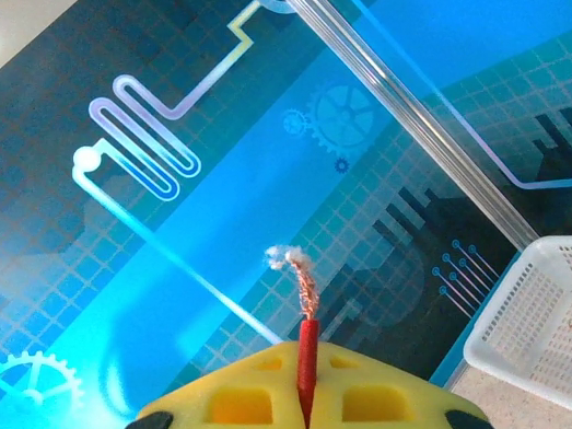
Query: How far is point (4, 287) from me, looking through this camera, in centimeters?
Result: approx. 66.5cm
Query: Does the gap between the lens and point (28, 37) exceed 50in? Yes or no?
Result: no
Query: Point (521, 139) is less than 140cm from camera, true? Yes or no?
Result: yes
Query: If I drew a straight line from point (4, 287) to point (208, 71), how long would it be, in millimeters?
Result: approx. 470mm
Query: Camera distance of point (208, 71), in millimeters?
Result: approx. 741mm
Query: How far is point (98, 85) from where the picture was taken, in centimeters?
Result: approx. 69.4cm
